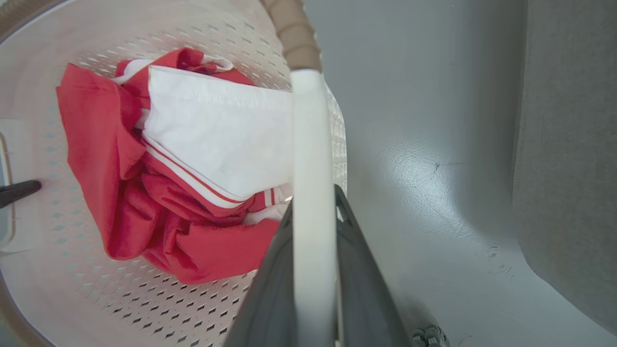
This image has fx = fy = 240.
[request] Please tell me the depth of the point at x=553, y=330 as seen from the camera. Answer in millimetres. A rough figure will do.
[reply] 298 millimeters
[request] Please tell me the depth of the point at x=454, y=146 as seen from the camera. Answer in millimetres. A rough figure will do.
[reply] 331 millimeters
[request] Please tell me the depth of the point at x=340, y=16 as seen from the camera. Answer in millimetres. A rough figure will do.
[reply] 375 millimeters
